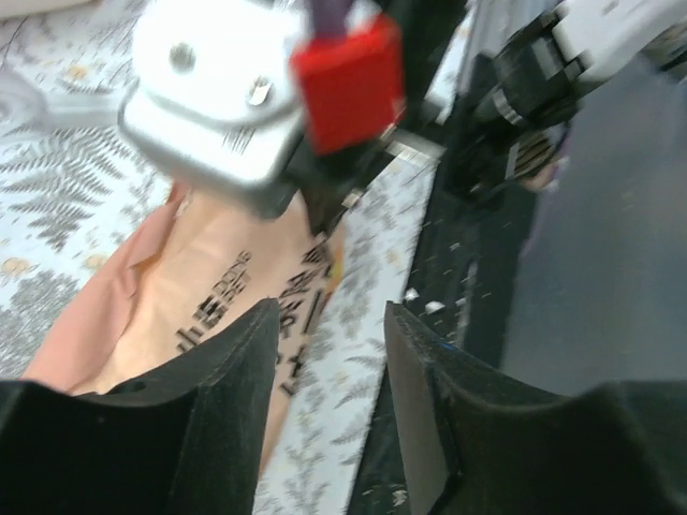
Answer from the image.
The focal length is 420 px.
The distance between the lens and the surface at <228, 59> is 9.3 centimeters.
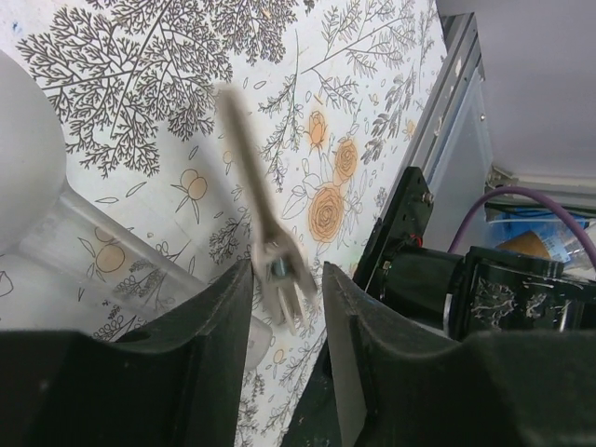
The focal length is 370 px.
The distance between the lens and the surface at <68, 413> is 3.5 centimeters.
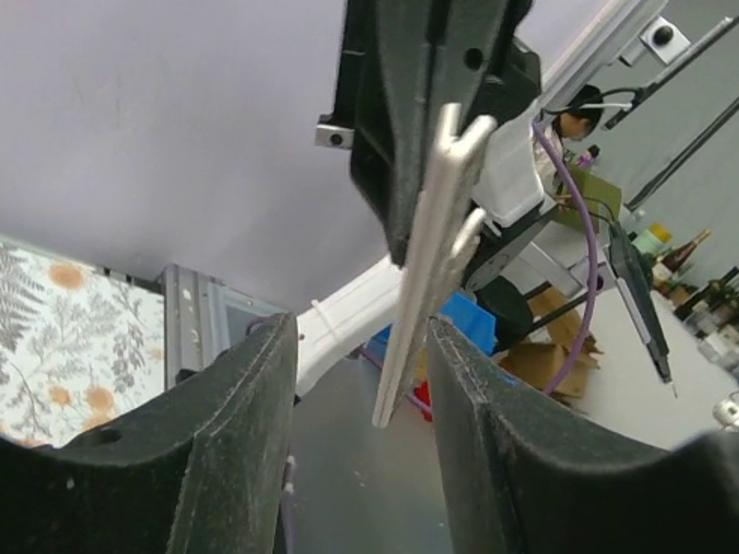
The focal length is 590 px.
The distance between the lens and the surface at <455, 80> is 21.7 centimeters.
